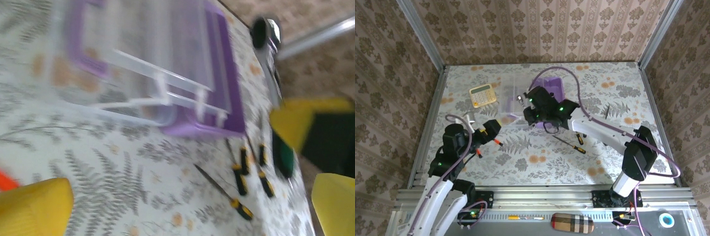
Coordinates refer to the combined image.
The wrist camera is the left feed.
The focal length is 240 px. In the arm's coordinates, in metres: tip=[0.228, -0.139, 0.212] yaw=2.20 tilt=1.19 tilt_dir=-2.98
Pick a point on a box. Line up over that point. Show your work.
Box: pixel (204, 69)
Going straight down, the gripper lands at: (22, 217)
Offset right in the picture ~ 0.096 m
Offset up in the picture ~ 0.144 m
Picture right, in the arm's axes = (cos(yaw), sin(yaw)) = (cos(2.20), sin(2.20)) = (-0.589, 0.808)
Picture up, in the arm's axes = (-sin(yaw), cos(yaw)) = (-0.808, -0.589)
Move = offset right * picture right + offset up * picture up = 0.096 * (-0.589, 0.808) + 0.144 * (-0.808, -0.589) = (-0.173, -0.007) m
Target = tip + move = (0.228, -0.139) + (-0.173, -0.007) = (0.055, -0.146) m
Length of the move = sqrt((-0.173)**2 + (-0.007)**2) = 0.173 m
Lined up already (within 0.02 m)? 0.173 >= 0.02, so no
